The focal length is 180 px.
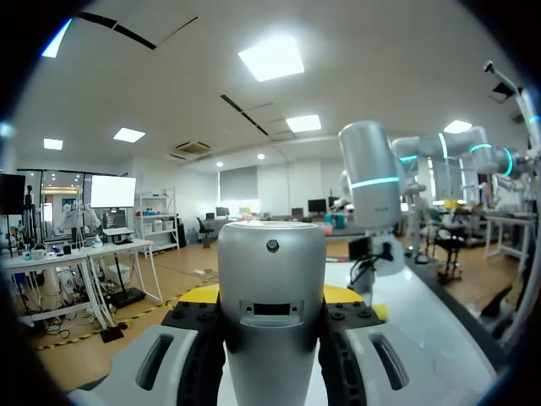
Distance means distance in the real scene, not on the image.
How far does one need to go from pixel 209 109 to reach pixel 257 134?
1377 mm

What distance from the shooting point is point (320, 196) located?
5079 mm

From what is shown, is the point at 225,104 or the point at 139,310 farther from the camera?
the point at 225,104

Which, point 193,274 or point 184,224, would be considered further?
point 184,224

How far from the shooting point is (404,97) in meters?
1.853

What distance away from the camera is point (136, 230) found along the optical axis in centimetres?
348.7

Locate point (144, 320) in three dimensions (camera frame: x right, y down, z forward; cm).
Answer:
(-126.4, 109.2, 114.1)

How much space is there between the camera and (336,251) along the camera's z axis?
338.4 cm

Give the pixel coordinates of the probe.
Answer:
(270,263)

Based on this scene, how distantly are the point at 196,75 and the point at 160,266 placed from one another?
327.1 centimetres

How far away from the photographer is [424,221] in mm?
3164

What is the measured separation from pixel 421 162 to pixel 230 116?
483.9 centimetres

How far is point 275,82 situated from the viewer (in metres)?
1.934

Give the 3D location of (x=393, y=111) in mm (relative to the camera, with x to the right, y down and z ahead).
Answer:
(2132, -1757, 2332)

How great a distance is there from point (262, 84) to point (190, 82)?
3.114 feet

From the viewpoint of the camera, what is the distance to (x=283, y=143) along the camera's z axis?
13.233ft

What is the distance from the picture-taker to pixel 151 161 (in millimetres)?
4024

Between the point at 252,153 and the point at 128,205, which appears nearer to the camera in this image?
the point at 128,205
